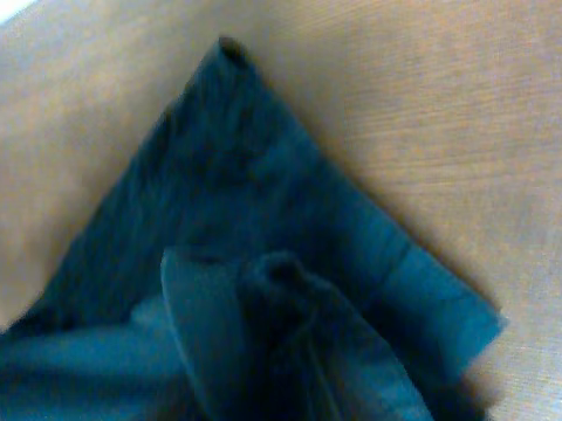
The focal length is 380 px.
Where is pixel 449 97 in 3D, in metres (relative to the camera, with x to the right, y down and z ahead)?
(0.085, -0.057, 0.195)

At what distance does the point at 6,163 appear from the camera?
0.441 m

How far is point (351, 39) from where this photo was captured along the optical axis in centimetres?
22.0

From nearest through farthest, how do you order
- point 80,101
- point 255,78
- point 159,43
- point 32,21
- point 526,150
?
1. point 526,150
2. point 255,78
3. point 159,43
4. point 80,101
5. point 32,21

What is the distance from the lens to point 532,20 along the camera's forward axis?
177 millimetres

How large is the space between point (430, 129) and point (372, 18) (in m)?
0.072

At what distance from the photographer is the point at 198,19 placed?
0.280 m

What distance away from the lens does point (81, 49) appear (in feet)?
1.176

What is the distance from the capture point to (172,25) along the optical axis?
0.965 ft

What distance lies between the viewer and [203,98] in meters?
0.261

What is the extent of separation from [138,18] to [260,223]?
0.216 meters

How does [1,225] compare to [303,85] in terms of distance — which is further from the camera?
[1,225]

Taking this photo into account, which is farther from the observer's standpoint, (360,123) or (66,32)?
(66,32)

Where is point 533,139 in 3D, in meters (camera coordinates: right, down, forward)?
(0.115, -0.032, 0.177)

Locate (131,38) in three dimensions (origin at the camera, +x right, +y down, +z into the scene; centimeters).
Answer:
(-12.9, -14.9, 32.0)

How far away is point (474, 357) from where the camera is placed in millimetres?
188

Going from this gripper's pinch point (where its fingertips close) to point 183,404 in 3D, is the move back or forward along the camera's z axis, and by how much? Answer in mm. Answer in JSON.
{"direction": "back", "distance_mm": 36}

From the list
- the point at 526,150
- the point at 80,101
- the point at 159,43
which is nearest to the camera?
the point at 526,150

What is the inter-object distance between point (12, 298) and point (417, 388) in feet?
1.506

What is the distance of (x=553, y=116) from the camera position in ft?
0.568

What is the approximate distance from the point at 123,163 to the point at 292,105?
0.169 m

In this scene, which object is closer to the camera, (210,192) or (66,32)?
(210,192)

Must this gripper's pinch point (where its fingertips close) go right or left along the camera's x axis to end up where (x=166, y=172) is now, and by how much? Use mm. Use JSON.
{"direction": "left", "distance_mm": 81}

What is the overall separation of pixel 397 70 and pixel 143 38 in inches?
8.59

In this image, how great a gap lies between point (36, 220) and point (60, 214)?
1.94 inches

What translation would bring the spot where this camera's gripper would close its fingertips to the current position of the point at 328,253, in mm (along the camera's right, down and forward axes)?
(31, -10, 125)

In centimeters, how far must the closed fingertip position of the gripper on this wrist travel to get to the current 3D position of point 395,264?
12.3
